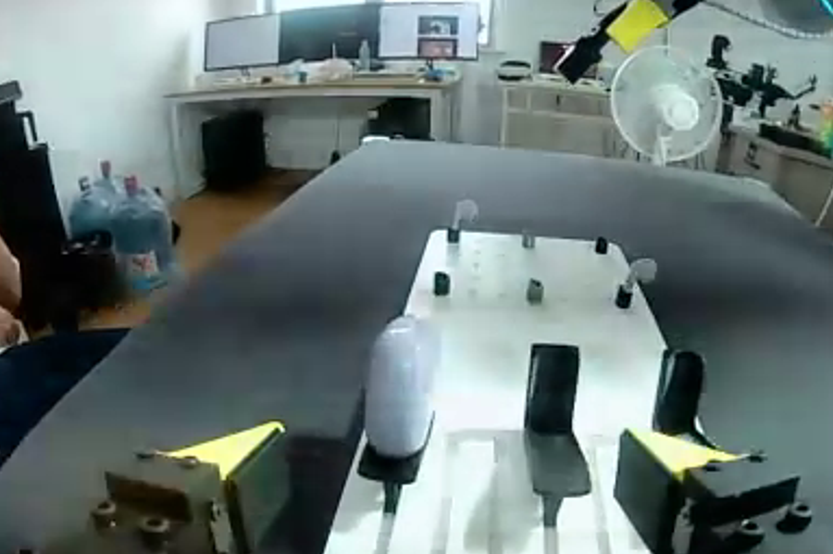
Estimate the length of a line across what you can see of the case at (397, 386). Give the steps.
Physical span ≈ 2.3 cm
Opposite edges: (365, 384), (432, 390)
Apparent span = √((432 - 365)² + (390 - 384)²) = 67 px
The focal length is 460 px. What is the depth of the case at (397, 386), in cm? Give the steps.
Depth = focal length · physical span / apparent span = 460 · 2.3 / 67 = 15.8 cm
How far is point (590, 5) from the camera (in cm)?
234.8
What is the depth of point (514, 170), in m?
0.59
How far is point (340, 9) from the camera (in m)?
2.29
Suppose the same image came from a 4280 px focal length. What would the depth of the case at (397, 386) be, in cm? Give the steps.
Depth = focal length · physical span / apparent span = 4280 · 2.3 / 67 = 146.9 cm
